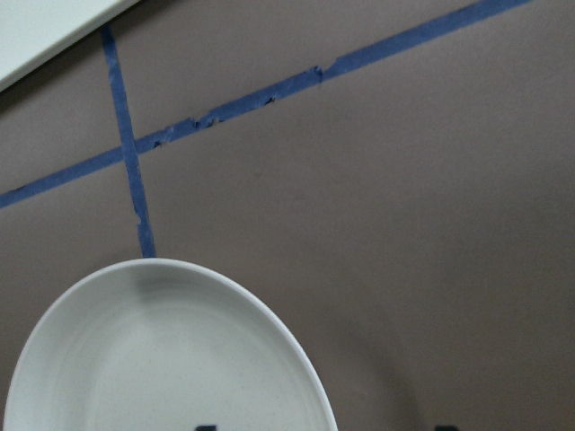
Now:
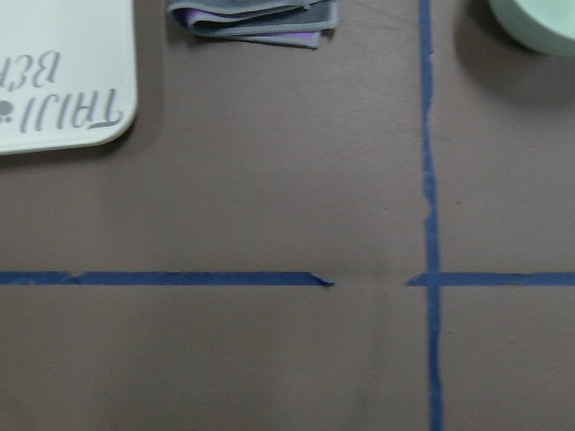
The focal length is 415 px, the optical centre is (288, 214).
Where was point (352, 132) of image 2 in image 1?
out of view
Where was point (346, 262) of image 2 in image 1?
out of view
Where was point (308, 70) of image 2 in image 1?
out of view
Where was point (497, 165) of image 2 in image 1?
out of view
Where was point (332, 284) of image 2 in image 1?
out of view
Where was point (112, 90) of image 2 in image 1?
out of view
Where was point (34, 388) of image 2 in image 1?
[322, 218]
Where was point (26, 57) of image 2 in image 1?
out of view
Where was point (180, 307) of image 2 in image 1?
[490, 51]
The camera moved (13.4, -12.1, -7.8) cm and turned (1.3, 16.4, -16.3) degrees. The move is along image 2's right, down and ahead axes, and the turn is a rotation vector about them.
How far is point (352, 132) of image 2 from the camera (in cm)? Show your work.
Same point in image 1: out of view, so can't triangulate
Estimated depth ≈ 32.3 cm
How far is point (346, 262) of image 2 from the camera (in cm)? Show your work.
Same point in image 1: out of view, so can't triangulate
Estimated depth ≈ 30.8 cm
